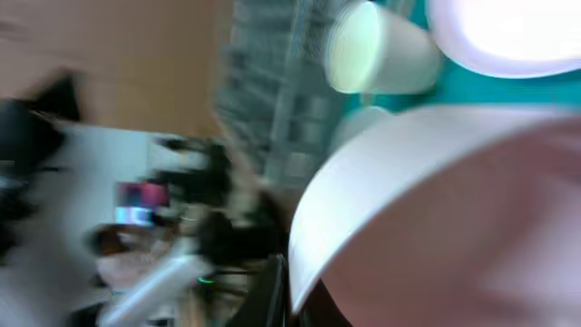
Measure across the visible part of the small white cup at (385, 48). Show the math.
Physical size ≈ 10.1 cm
Opposite edges: (328, 47), (439, 49)
Apparent size = √((439 - 328)² + (49 - 47)²) = 111 px
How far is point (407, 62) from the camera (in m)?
0.235
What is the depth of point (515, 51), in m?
0.216
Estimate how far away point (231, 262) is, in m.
0.513
